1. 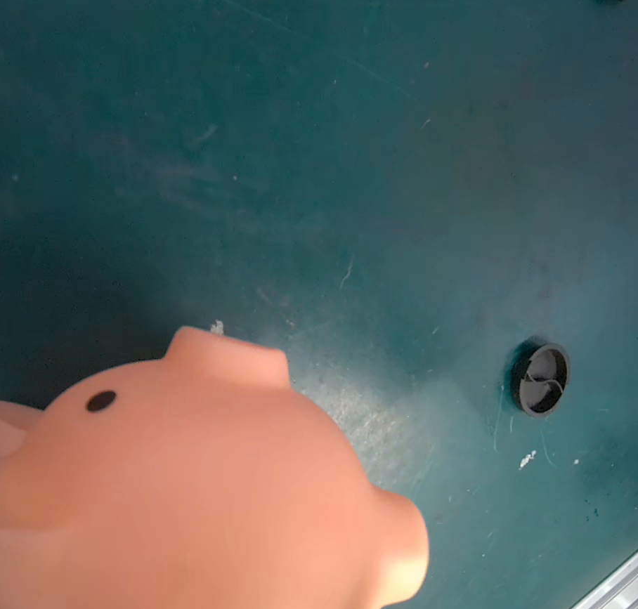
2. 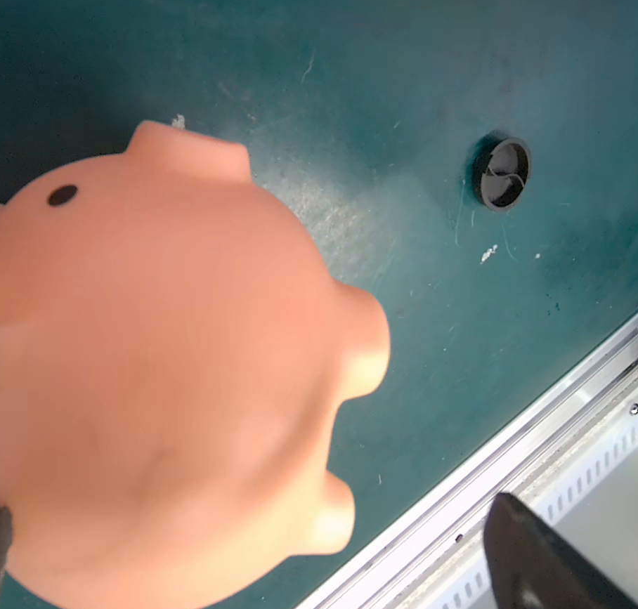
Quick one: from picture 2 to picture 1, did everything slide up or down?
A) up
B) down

B

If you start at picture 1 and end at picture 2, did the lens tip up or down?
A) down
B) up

A

